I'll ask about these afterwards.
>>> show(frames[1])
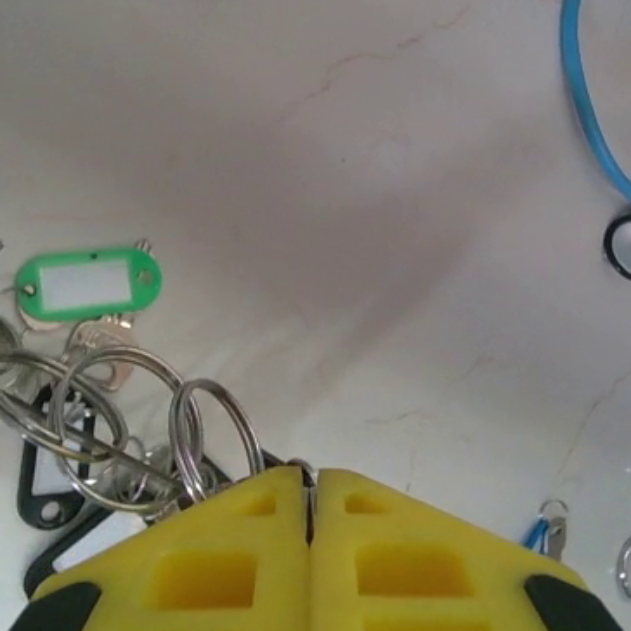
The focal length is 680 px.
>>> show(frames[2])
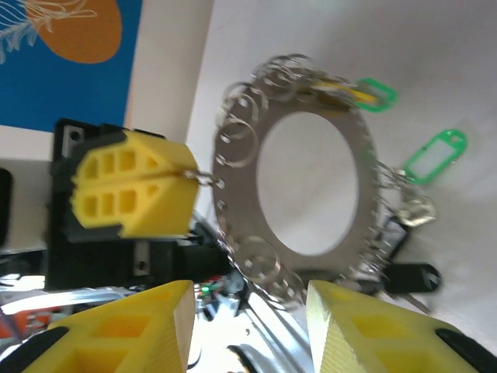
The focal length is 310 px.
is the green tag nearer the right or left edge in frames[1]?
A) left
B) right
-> A
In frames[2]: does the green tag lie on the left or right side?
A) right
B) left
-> A
